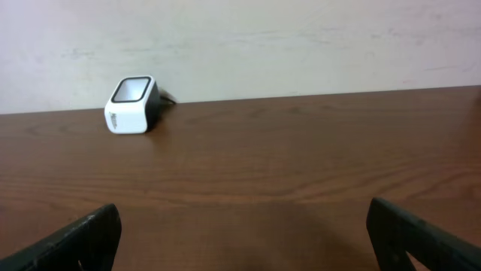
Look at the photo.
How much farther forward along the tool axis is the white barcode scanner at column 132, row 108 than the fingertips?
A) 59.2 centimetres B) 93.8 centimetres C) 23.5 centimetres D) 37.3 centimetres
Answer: D
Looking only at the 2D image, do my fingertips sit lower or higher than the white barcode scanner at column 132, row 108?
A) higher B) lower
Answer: B
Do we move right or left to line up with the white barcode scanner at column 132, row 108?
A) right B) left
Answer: B
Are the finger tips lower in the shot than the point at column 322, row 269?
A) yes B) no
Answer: B
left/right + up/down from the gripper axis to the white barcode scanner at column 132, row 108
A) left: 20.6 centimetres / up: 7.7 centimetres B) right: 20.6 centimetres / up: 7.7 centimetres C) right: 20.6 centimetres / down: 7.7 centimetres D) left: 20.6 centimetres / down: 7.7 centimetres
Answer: D
